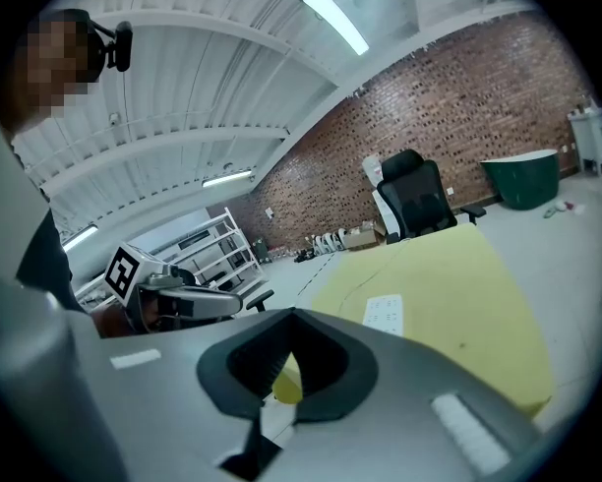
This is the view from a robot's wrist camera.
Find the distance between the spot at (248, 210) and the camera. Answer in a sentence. Its depth is about 16.5 ft.
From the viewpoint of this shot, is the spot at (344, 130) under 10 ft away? Yep
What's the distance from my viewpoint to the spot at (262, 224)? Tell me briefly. Depth: 15.8 ft.
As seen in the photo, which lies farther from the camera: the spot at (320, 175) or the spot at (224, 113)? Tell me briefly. The spot at (320, 175), I'd say.
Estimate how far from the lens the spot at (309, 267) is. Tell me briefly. About 9.8 ft.
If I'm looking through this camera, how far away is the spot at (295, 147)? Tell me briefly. About 9.3 ft.
